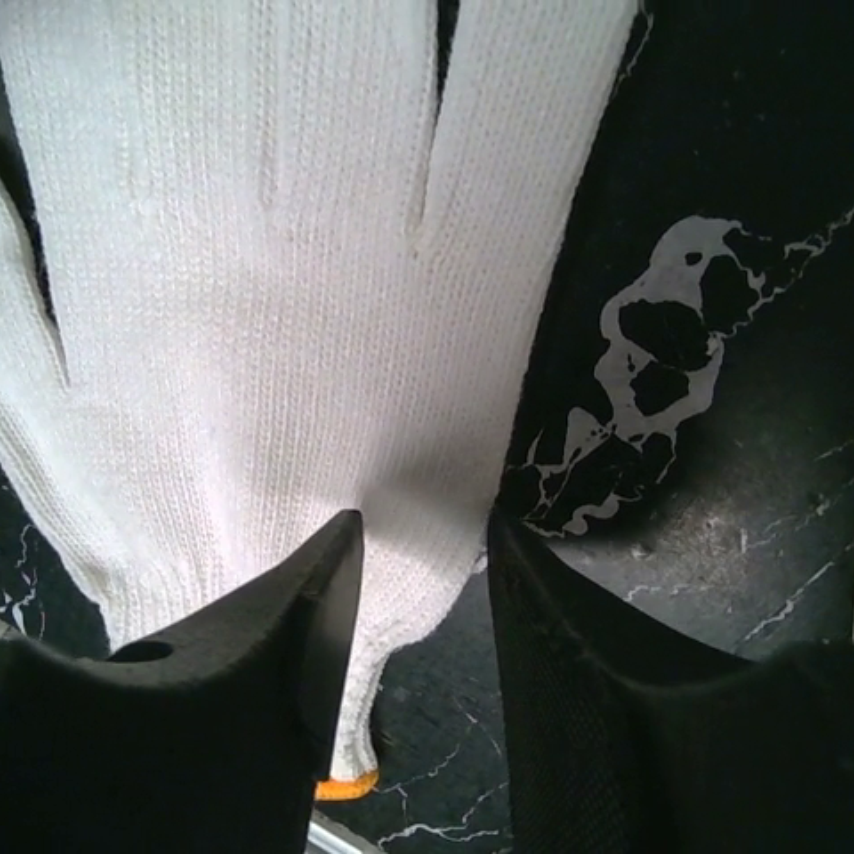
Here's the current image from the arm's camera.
the glove at <303, 244> sideways correction: 2.3cm left
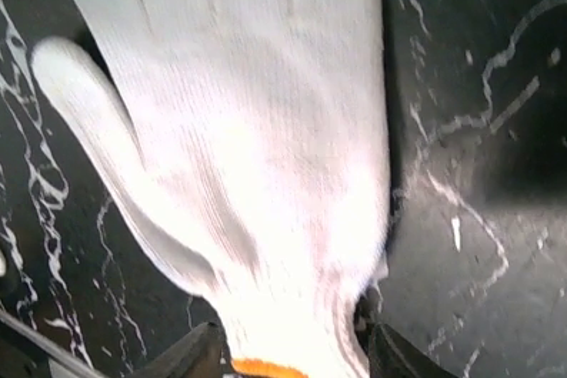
the glove at <234, 141> sideways correction: 2.1cm left
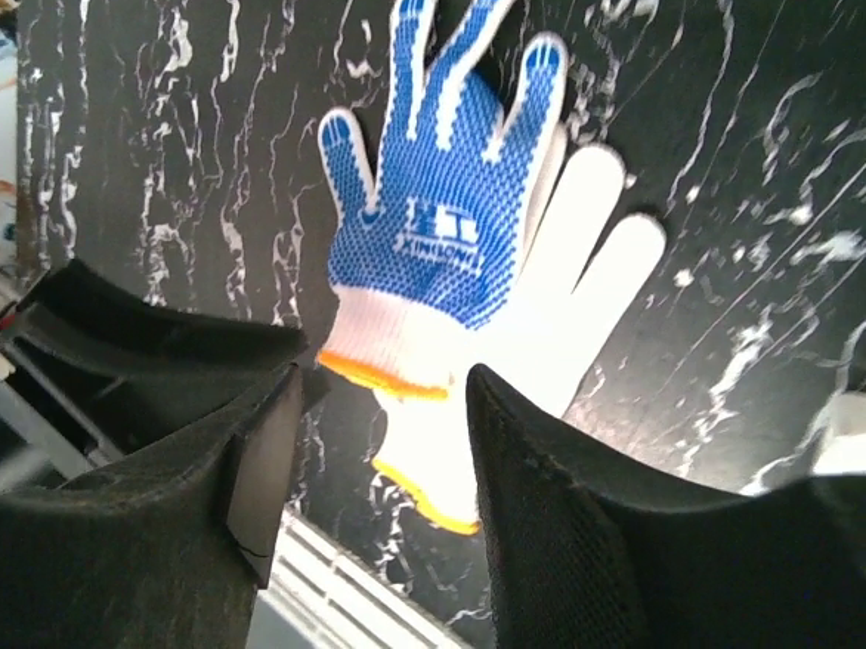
the blue-dotted glove at <427, 250> sideways correction: 2.0cm right
